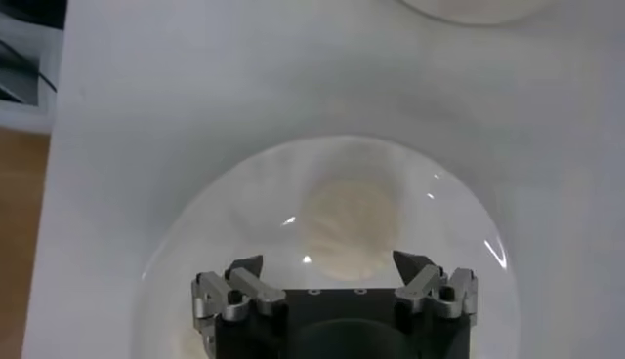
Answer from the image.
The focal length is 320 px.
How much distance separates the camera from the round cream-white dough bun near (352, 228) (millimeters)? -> The distance between the lens and the round cream-white dough bun near (352, 228) is 269 mm.
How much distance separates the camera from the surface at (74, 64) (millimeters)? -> The distance between the lens and the surface at (74, 64) is 234 mm.
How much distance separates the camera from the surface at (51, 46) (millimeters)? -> The distance between the lens and the surface at (51, 46) is 658 mm.
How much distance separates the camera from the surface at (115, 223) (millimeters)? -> The distance between the lens and the surface at (115, 223) is 241 mm.
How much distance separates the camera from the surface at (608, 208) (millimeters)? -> The distance between the lens and the surface at (608, 208) is 325 mm.
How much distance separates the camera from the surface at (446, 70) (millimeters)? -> The distance between the lens and the surface at (446, 70) is 288 mm.
